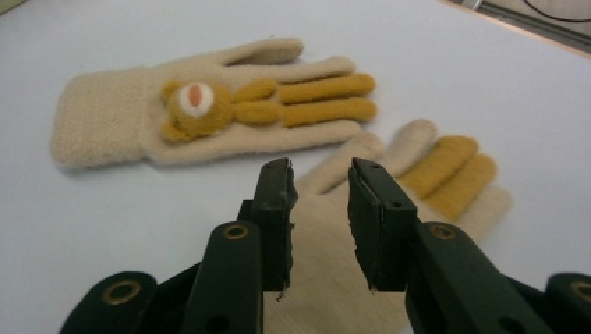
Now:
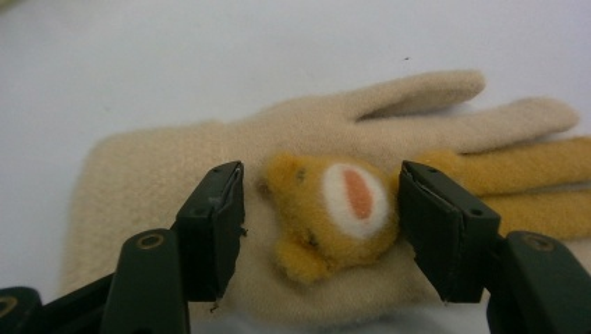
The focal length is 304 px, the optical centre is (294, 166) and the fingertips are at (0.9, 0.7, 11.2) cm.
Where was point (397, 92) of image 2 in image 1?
[248, 50]
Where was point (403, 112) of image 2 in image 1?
[255, 62]
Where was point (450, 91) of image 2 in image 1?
[280, 49]
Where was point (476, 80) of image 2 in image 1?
[294, 43]
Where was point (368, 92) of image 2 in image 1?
[232, 50]
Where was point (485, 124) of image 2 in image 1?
[299, 68]
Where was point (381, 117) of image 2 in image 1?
[240, 64]
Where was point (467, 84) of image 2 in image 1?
[289, 45]
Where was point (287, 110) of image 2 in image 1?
[185, 60]
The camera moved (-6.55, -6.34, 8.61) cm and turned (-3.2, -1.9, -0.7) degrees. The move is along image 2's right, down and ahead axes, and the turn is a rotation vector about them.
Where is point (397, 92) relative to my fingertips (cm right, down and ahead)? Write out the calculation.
Same point in image 1: (248, 50)
Lens distortion: small
Without the rotation = (248, 50) rotated by (3.2, 1.9, 0.7) degrees = (259, 30)
Shift in x = 259 - 397 = -138 px
Pixels from centre = 259 - 294 = -35 px
Depth = (focal length × move right - pixels from centre × move ahead) / shift = (304 × (-6.55) - (-35) × 8.61) / (-138) = (-1991.2 - (-301.35)) / (-138) = -1689.85 / (-138) = 12.2 cm
Right of the camera = (x - centre x) × depth / focal length = (397 - 294) × 12.2 / 304 = 4.1 cm
Down from the camera = (y - centre y) × depth / focal length = (92 - 166) × 12.2 / 304 = -3.0 cm
Offset = (right, down, depth) - fingertips = (4.1, -3.0, 12.2) - (0.9, 0.7, 11.2) = (3.2, -3.7, 1.0) cm
If I closed now, would that point be between the fingertips? no
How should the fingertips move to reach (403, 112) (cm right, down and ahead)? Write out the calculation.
Same point in image 1: (255, 62)
Lens distortion: small
Without the rotation = (255, 62) rotated by (3.2, 1.9, 0.7) degrees = (266, 43)
Shift in x = 266 - 403 = -137 px
Pixels from centre = 266 - 294 = -28 px
Depth = (focal length × move right - pixels from centre × move ahead) / shift = (304 × (-6.55) - (-28) × 8.61) / (-137) = (-1991.2 - (-241.08)) / (-137) = -1750.12 / (-137) = 12.8 cm
Right of the camera = (x - centre x) × depth / focal length = (403 - 294) × 12.8 / 304 = 4.6 cm
Down from the camera = (y - centre y) × depth / focal length = (112 - 166) × 12.8 / 304 = -2.3 cm
Offset = (right, down, depth) - fingertips = (4.6, -2.3, 12.8) - (0.9, 0.7, 11.2) = (3.7, -3.0, 1.6) cm
If I closed now, would that point be between the fingertips? no
